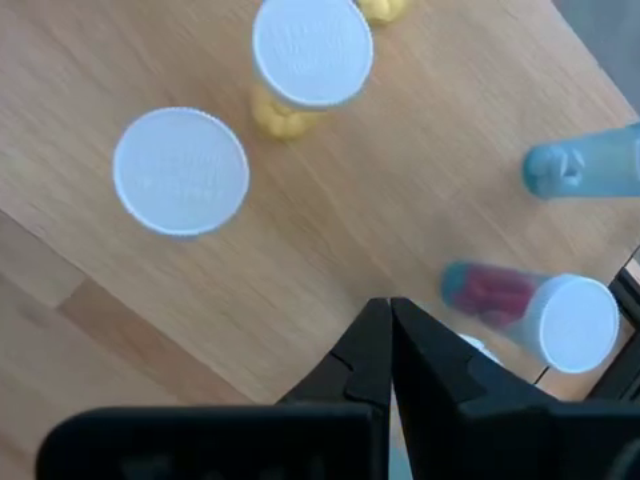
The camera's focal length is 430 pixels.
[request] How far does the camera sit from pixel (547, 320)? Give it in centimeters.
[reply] About 11 cm.
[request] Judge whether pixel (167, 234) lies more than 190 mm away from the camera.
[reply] No.
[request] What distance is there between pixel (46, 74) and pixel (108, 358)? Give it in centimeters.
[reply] About 20 cm.
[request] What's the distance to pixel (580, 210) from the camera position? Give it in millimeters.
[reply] About 178 mm.
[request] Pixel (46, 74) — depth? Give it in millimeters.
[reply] About 139 mm.
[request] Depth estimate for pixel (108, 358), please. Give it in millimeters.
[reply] About 286 mm.
